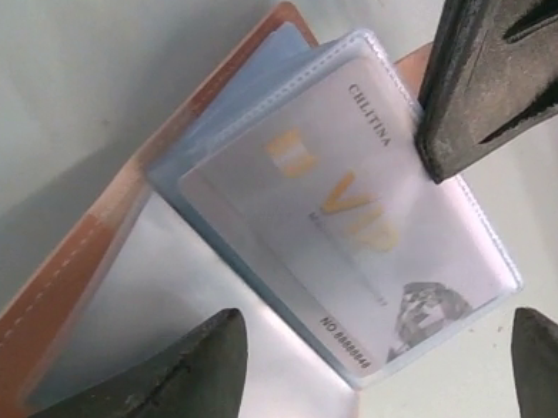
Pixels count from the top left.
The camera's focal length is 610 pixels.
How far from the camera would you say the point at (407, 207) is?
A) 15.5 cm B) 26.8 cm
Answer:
A)
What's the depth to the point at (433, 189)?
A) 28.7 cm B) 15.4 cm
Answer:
B)
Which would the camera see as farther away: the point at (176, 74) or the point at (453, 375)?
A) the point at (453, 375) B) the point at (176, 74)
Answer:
A)
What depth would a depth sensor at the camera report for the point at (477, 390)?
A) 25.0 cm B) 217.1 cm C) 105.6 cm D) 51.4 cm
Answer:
A)
